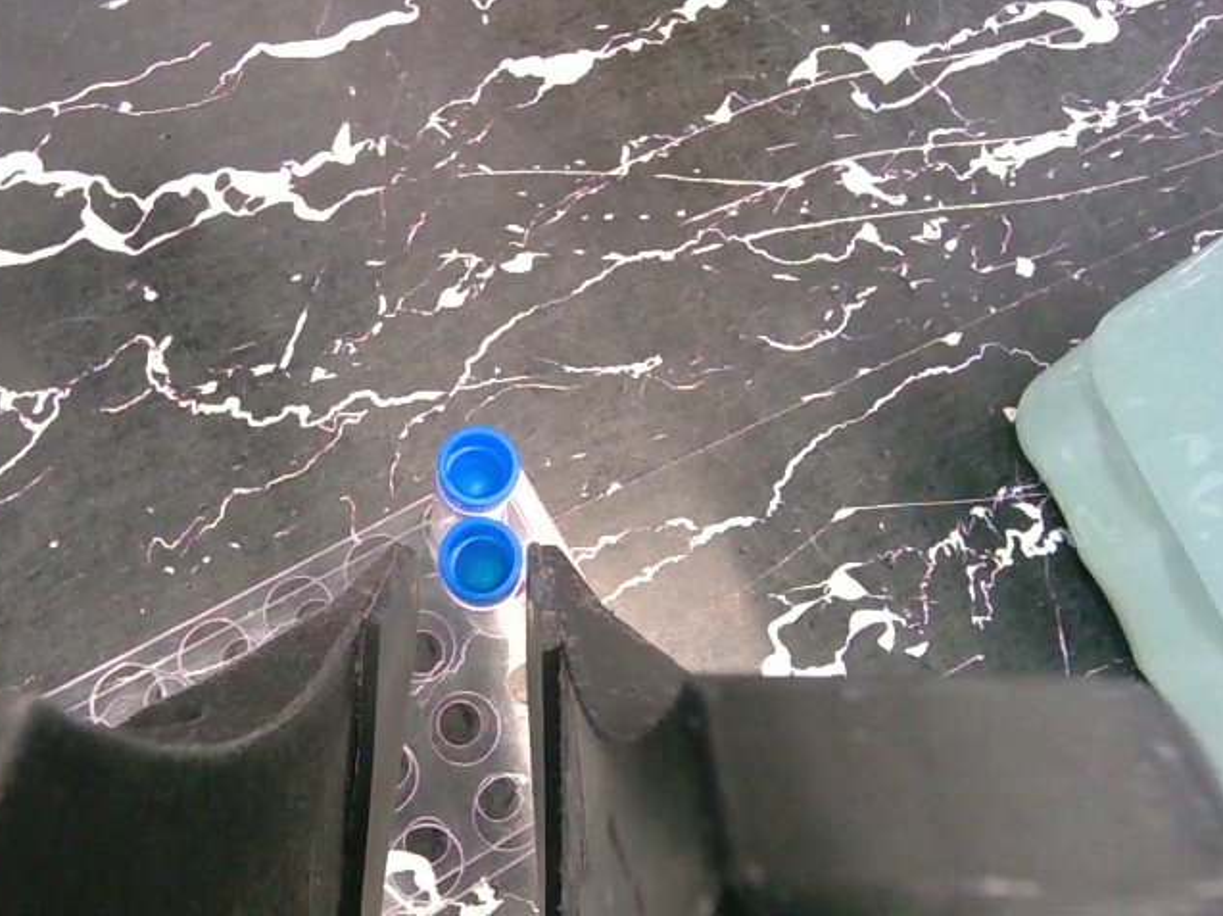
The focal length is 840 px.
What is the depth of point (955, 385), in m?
0.237
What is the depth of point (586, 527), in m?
0.217
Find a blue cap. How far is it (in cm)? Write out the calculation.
Location: (477, 465)
Edges: (478, 427), (478, 511)
Apparent span = 511 − 427 = 84 px
Actual span ≈ 1.3 cm
Distance from the camera = focal length × actual span / apparent span = 840 × 1.3 / 84 = 13.0 cm
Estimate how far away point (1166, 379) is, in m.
0.174
